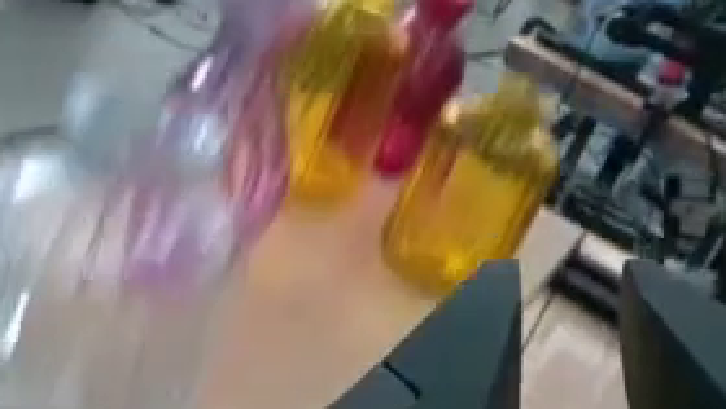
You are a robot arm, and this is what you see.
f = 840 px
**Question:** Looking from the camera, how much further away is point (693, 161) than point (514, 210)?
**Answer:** 1343mm

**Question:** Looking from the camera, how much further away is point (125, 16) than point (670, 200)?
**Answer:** 2942mm

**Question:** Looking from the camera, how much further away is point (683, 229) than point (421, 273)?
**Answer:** 206mm

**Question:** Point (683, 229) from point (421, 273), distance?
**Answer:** 290mm

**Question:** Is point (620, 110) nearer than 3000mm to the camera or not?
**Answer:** yes

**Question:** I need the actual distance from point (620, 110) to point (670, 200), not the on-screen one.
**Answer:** 1231mm

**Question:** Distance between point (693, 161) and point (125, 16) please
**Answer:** 2536mm

